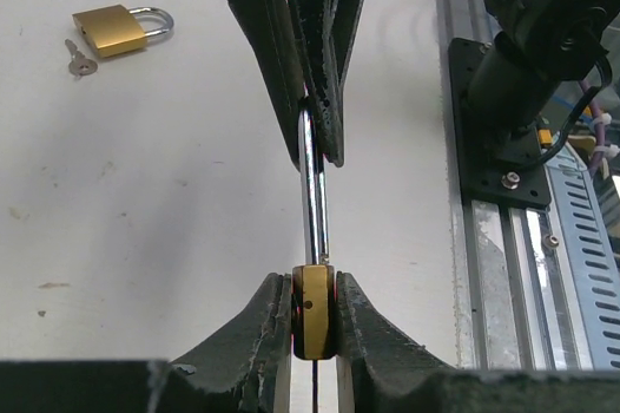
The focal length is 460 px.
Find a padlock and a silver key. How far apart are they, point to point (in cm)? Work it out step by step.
Padlock: at (111, 30), depth: about 35.4 cm
Silver key: at (80, 65), depth: about 34.6 cm
Gap in the image plane: about 3.6 cm
Depth gap = 35.4 - 34.6 = 0.8 cm
Straight-line distance = sqrt(gap in the image plane^2 + depth gap^2) = sqrt(3.6^2 + 0.8^2) = 3.7 cm
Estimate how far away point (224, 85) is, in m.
0.363
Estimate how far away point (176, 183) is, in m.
0.303
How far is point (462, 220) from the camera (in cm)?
33.4
